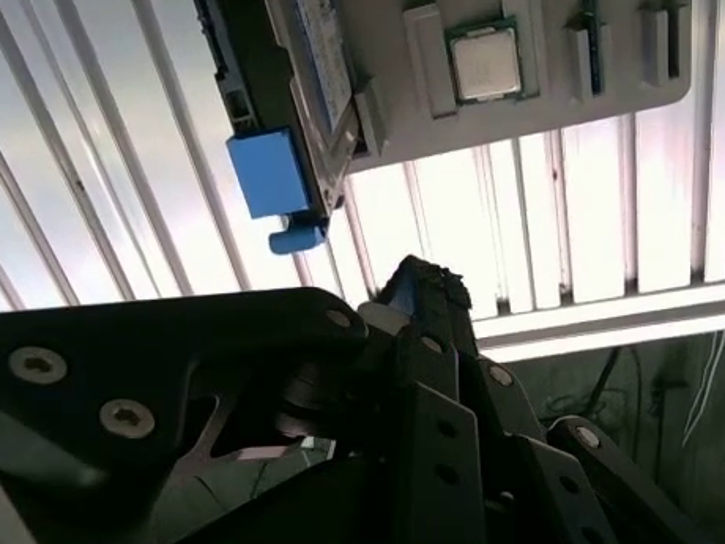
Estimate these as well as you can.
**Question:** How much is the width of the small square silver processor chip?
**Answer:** That'd be about 3.1 cm.

